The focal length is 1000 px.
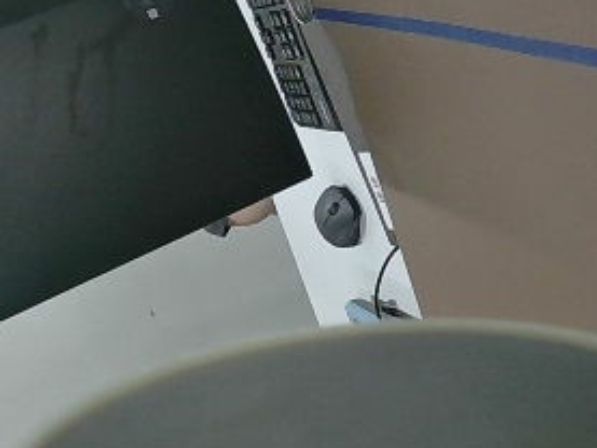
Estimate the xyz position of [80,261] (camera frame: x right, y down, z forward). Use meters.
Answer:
(-0.173, 0.030, 0.794)

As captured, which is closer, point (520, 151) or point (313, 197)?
point (520, 151)

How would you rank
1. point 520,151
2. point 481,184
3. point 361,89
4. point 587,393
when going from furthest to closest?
point 361,89 > point 481,184 > point 520,151 > point 587,393

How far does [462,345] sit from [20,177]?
687 millimetres

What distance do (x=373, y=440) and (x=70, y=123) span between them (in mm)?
690

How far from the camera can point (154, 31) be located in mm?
830

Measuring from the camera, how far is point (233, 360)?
0.147 meters

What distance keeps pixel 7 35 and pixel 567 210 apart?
1.530 feet

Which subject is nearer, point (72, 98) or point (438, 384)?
point (438, 384)

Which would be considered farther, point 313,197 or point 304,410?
point 313,197

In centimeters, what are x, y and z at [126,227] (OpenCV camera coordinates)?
(-13.9, 0.3, 80.7)

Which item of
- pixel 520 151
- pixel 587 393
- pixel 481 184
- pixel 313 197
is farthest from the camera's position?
pixel 313 197

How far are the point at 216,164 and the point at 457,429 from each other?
2.303 feet

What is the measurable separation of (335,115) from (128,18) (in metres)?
0.340

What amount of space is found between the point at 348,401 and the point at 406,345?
1.2 centimetres

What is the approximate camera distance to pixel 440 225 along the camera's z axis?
748 mm

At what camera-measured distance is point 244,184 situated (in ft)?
2.765

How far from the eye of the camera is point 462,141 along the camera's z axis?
0.654 m

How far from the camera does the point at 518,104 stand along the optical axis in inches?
22.54

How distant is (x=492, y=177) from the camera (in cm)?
64.0

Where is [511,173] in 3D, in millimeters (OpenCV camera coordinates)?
(132, -31, 614)

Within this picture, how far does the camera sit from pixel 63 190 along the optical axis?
2.605 feet

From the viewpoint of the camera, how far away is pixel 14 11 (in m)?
0.799
